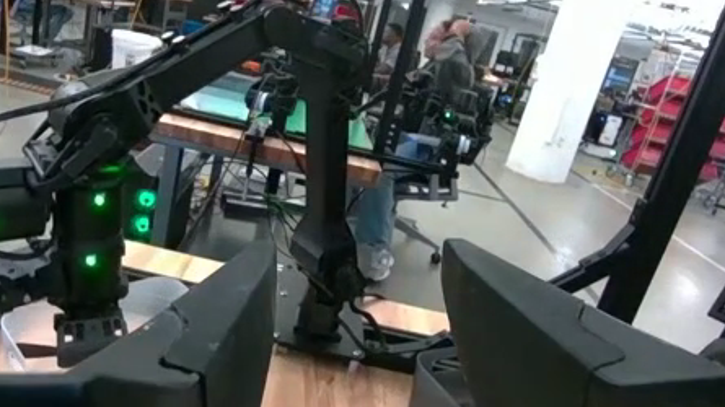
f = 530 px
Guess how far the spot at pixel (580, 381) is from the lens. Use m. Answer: It's 0.065 meters away.
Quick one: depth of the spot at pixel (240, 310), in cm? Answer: 7.3 centimeters, roughly.
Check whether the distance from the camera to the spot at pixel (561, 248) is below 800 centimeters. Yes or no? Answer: yes
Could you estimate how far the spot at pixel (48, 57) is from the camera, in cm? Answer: That's 486.5 centimeters.
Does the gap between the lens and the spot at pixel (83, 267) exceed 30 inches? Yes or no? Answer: no
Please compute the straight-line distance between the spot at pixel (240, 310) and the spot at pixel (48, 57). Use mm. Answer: 5884 millimeters
